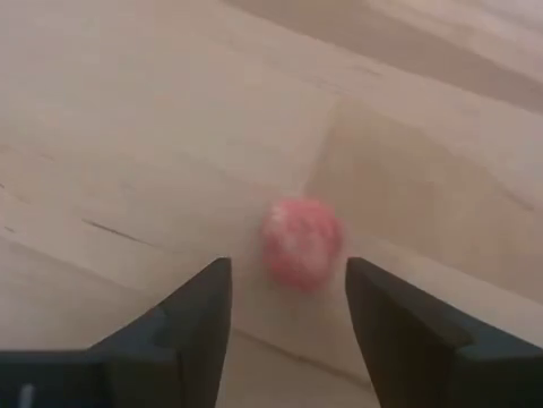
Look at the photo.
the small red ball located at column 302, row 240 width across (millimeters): 28
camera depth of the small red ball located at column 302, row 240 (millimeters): 123
